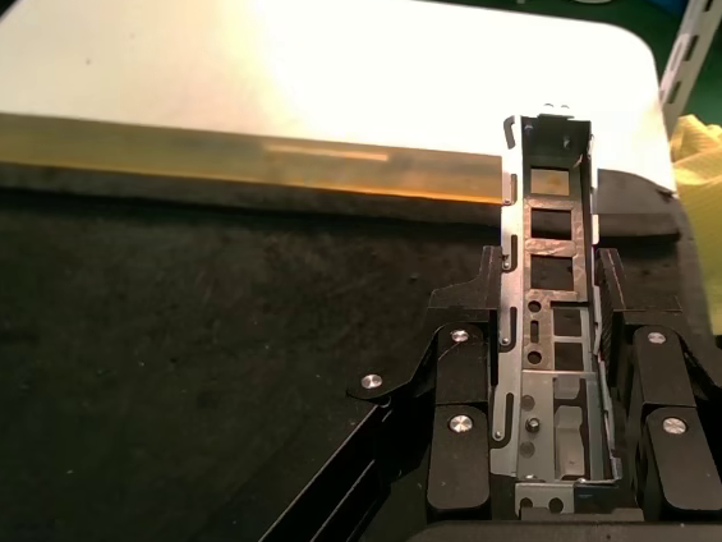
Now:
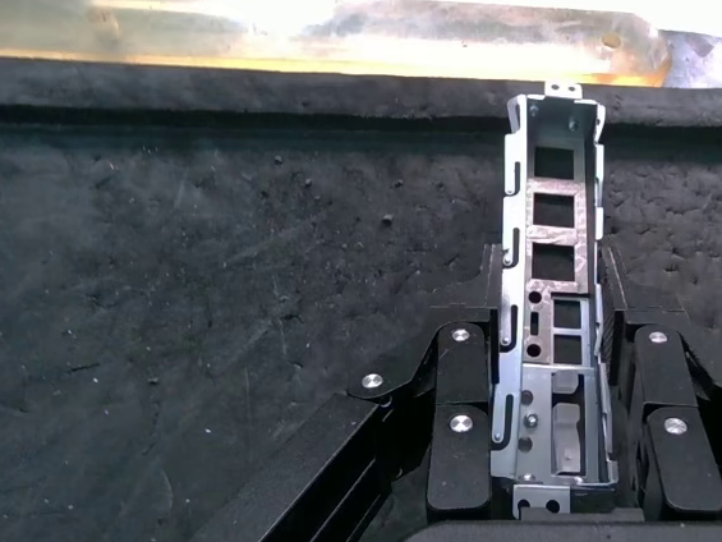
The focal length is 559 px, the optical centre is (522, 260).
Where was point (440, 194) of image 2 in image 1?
[445, 265]
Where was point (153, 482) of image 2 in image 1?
[292, 395]
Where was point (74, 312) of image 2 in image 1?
[257, 313]
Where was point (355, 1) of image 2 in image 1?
[409, 150]
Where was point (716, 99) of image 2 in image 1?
[612, 220]
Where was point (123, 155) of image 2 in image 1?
[280, 234]
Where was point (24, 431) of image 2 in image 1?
[236, 366]
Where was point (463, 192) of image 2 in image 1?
[458, 265]
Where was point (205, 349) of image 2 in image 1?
[318, 336]
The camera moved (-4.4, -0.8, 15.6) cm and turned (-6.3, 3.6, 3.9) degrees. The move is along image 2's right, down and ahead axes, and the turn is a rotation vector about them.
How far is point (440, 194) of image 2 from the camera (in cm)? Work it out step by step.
In image 1: (445, 265)
Lens distortion: small
With the camera's turn undone = (445, 265) rotated by (6.3, -3.6, -3.9) degrees = (407, 210)
Shift in x = 407 - 440 = -33 px
Pixels from centre = 407 - 522 = -115 px
Depth = (focal length · move right - pixels from centre · move ahead) / shift = (559 · (-4.4) - (-115) · 15.6) / (-33) = (-2459.6 - (-1794)) / (-33) = -665.6 / (-33) = 20.2 cm
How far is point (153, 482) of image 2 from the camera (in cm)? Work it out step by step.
In image 1: (292, 395)
Lens distortion: small
With the camera's turn undone = (292, 395) rotated by (6.3, -3.6, -3.9) degrees = (263, 351)
Shift in y = 351 - 482 = -131 px
Pixels from centre = 351 - 260 = 91 px
Depth = (focal length · move down - pixels from centre · move ahead) / shift = (559 · (-0.8) - 91 · 15.6) / (-131) = (-447.2 - 1419.6) / (-131) = -1866.8 / (-131) = 14.3 cm
